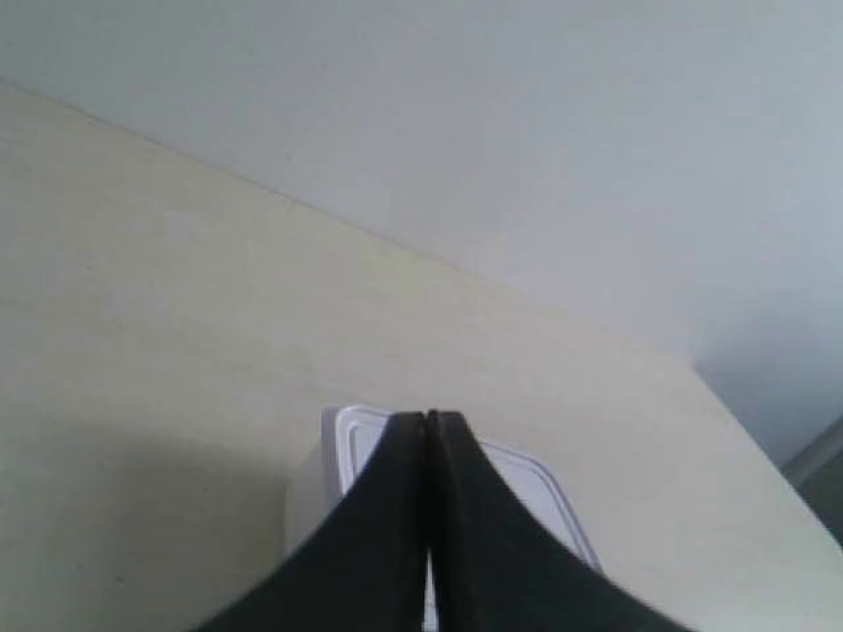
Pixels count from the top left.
Please report the distance between the fingertips and the white container @ (358,449).
[A] 116 millimetres [B] 242 millimetres
=> [B] 242 millimetres
